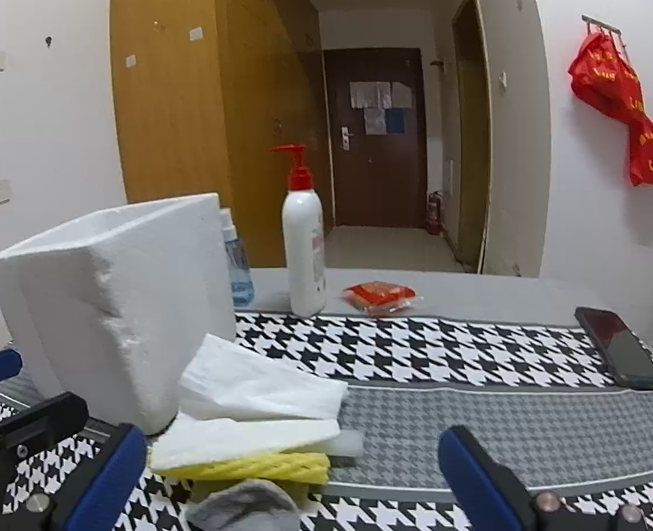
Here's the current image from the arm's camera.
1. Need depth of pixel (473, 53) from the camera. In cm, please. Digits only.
217.1
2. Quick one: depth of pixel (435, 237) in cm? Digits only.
353.4
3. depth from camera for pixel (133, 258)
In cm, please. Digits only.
21.2
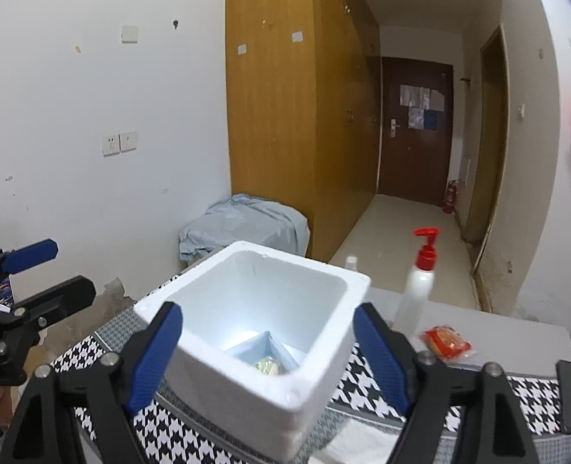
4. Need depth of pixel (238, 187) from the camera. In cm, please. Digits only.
166.6
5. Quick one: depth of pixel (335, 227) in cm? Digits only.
196.2
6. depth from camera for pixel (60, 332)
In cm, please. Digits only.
75.6
